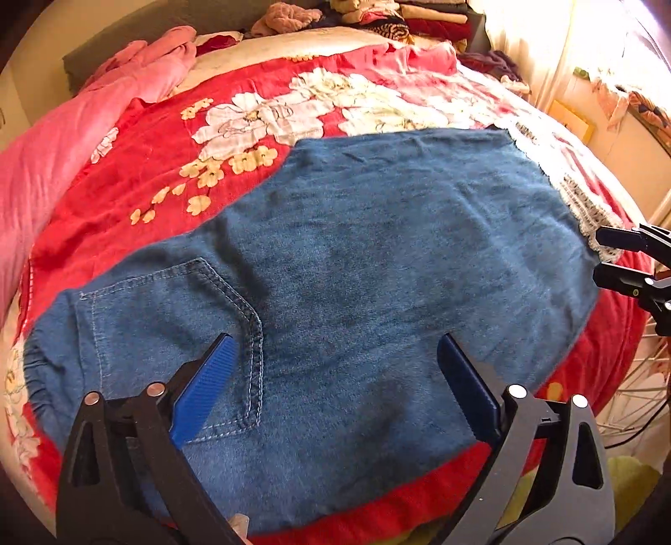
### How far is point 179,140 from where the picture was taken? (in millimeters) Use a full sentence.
Measured from the camera, point 179,140 is 238 mm away.

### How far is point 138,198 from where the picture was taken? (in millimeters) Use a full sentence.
Measured from the camera, point 138,198 is 201 mm away.

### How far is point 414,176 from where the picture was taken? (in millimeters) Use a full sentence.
Measured from the camera, point 414,176 is 179 mm away.

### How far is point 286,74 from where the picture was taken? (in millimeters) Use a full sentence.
Measured from the camera, point 286,74 is 319 mm away.

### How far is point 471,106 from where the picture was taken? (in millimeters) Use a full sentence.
Measured from the camera, point 471,106 is 302 mm away.

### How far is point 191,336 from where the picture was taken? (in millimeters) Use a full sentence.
Measured from the camera, point 191,336 is 119 mm away.

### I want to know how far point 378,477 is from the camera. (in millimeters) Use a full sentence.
The range from the camera to point 378,477 is 89 mm.

